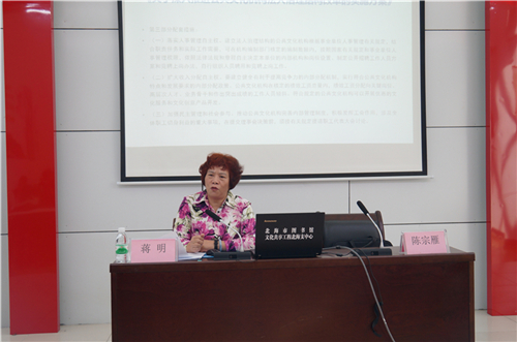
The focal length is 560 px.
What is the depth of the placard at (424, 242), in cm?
280.3
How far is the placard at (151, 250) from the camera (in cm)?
268.5
